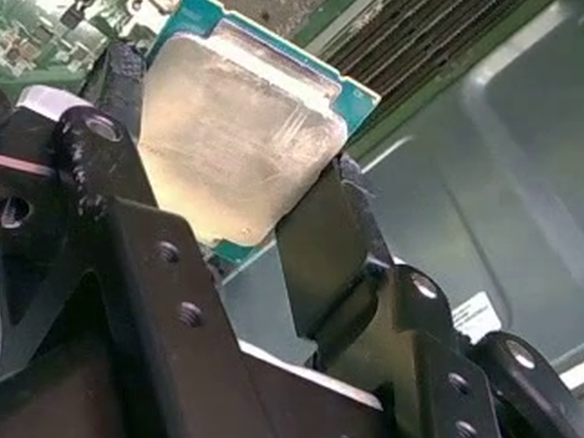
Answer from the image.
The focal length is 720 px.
What depth would a depth sensor at the camera report for the surface at 463,187? In millimeters, please. Just the number. Answer: 275
Let me check the distance from the surface at 93,37 to the surface at 463,187. In millimeters, please. Just the number. Answer: 153
Need depth of the surface at 13,116 from the camera. In millimeters, please. Just the number. Answer: 107
what depth is the surface at 93,37 at
In millimeters, please. Just the number. Answer: 276
